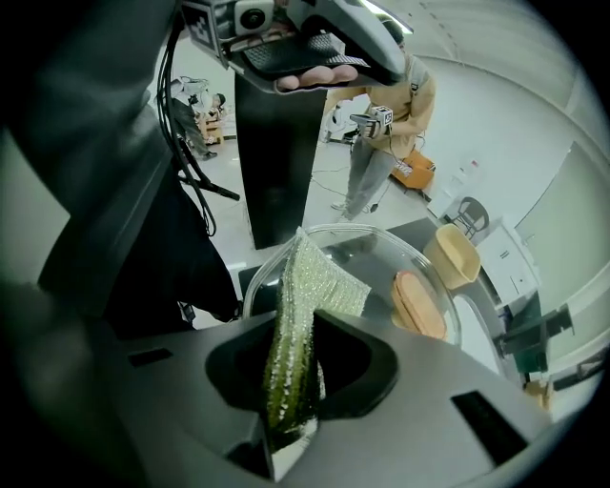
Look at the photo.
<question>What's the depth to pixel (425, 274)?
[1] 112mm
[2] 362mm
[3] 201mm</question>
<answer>3</answer>
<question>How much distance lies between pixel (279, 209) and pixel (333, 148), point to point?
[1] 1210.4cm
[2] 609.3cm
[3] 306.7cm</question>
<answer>3</answer>
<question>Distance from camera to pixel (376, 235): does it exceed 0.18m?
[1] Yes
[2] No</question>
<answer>1</answer>
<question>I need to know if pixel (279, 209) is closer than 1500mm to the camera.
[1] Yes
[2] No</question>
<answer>1</answer>
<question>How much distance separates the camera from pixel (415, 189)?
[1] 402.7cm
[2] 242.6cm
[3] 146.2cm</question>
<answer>2</answer>
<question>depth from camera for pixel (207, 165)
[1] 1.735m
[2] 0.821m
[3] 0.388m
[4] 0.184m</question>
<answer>1</answer>
